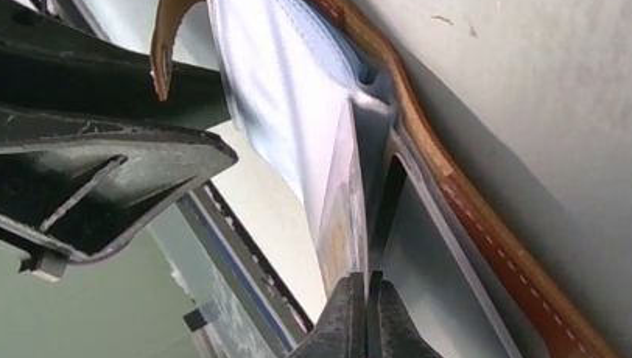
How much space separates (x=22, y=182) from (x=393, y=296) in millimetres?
160

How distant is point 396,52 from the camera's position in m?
0.13

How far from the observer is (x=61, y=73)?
234 millimetres

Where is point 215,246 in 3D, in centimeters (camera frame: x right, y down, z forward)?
(-6.8, 4.7, 46.9)

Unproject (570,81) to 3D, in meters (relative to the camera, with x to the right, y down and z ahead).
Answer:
(0.037, -0.014, 0.095)

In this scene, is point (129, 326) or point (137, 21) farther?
point (129, 326)

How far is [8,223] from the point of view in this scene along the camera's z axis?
240mm

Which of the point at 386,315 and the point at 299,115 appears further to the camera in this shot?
the point at 299,115

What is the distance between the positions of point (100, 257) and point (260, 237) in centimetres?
10.6

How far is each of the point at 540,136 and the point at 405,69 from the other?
3.8 cm

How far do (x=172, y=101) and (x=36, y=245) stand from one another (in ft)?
0.25

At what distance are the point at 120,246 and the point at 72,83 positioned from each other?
0.196ft

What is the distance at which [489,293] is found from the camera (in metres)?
0.13

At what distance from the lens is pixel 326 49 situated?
14.2 cm

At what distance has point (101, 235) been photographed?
0.25 m

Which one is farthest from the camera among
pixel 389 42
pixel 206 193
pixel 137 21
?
pixel 206 193

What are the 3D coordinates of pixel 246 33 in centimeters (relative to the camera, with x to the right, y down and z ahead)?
(-1.7, -3.6, 17.2)

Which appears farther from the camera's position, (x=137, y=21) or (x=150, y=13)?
(x=137, y=21)

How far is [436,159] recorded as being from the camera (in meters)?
0.12

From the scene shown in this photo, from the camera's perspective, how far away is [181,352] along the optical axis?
5.472ft

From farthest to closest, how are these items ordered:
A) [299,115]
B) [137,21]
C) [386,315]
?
1. [137,21]
2. [299,115]
3. [386,315]

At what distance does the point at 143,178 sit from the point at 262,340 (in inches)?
11.14

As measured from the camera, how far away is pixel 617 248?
101 millimetres
